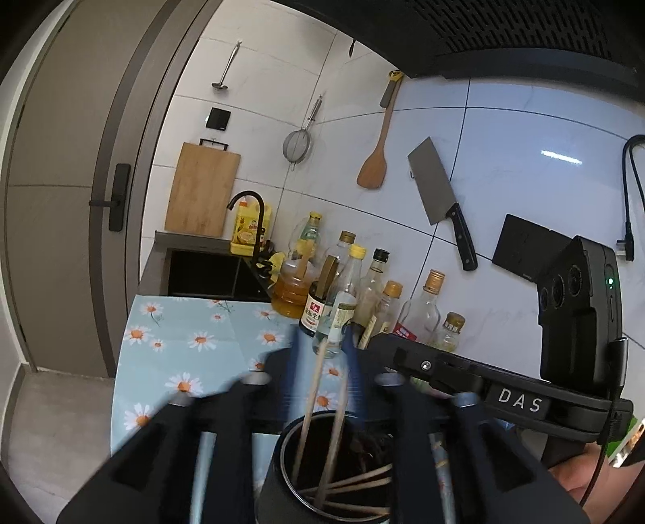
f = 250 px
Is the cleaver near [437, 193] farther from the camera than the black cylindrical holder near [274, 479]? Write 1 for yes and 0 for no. 1
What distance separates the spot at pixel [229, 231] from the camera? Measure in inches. Roughly 40.2 inches.
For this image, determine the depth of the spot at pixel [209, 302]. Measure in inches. Depth: 23.0 inches.
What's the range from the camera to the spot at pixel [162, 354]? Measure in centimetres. It's 35.9 centimetres away.
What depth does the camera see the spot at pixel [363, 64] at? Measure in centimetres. Roughly 66.0 centimetres from the viewpoint.
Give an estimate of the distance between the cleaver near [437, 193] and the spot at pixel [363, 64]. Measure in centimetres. Around 63.0 centimetres.
